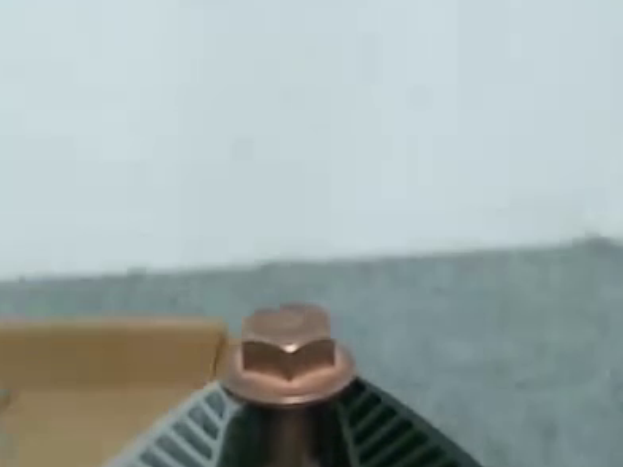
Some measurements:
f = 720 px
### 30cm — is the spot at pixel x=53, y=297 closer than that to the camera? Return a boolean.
False

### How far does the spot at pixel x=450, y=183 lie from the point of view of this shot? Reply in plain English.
61.9cm from the camera.

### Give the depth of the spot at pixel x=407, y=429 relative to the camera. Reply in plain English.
The spot at pixel x=407, y=429 sits about 10.7cm away.

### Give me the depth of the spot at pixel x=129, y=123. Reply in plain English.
It's roughly 49.1cm from the lens.

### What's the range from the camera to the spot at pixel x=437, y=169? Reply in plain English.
It's about 60.6cm away.

